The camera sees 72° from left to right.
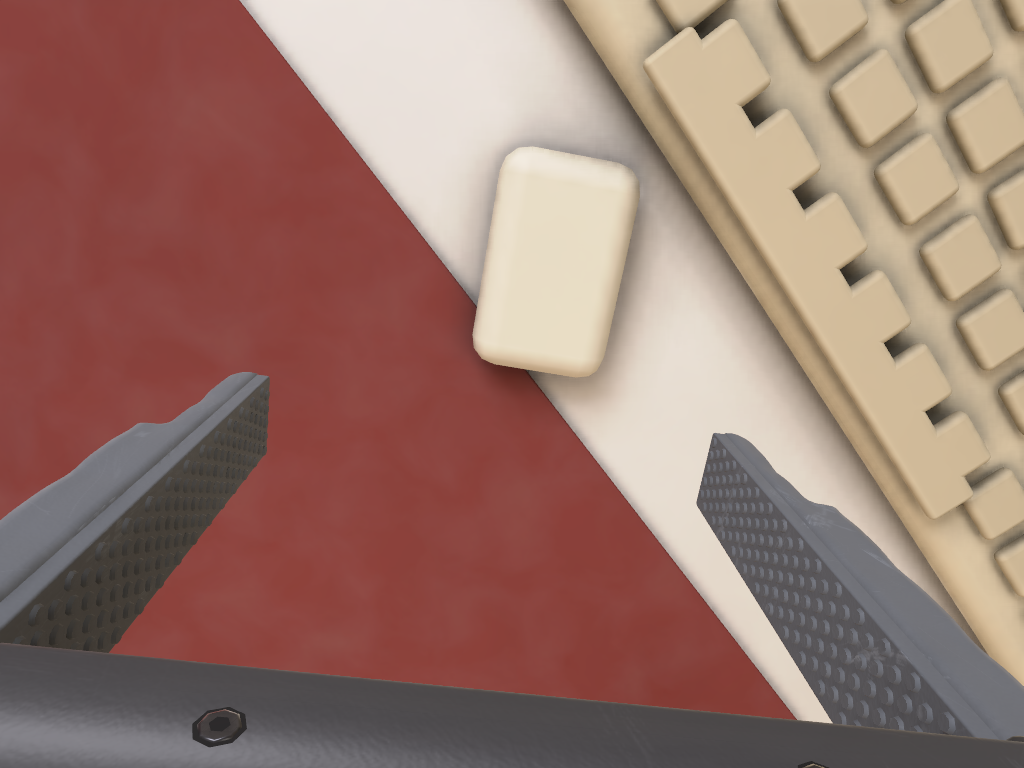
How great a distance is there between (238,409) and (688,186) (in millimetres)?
250

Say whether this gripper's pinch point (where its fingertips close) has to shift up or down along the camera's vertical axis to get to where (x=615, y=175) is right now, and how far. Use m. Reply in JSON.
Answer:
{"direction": "up", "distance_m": 0.116}

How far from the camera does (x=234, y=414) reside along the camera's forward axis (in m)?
0.172

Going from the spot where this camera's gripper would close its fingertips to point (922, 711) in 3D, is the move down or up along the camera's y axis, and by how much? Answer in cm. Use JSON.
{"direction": "down", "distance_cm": 3.2}

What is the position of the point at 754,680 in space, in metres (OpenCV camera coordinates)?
(0.153, 0.187, 0.445)

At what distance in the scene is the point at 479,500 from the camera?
403 mm

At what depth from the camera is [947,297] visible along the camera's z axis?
34.7 cm

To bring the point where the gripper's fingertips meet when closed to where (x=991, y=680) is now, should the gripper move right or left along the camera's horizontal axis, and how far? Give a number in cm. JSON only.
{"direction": "right", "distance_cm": 8.0}

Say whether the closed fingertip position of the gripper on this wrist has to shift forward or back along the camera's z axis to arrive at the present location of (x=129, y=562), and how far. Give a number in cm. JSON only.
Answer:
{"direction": "back", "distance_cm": 8.5}

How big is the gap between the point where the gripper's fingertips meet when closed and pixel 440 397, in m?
0.180

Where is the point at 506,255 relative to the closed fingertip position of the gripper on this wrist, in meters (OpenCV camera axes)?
(0.003, -0.079, 0.133)

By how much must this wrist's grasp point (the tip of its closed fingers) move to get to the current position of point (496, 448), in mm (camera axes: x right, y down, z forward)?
(-3, 19, 186)

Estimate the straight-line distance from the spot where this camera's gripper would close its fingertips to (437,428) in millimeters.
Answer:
185

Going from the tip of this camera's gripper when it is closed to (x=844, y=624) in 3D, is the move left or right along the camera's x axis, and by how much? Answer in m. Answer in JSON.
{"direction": "right", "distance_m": 0.068}

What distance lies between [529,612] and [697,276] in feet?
0.723

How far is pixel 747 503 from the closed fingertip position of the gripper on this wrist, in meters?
0.073

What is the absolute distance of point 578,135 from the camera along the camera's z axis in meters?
0.351

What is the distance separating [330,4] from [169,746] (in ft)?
1.134

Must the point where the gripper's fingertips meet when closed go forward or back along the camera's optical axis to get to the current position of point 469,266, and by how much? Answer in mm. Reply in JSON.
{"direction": "forward", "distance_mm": 161}

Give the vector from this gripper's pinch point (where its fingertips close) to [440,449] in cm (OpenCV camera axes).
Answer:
(-3.4, 1.9, 18.6)
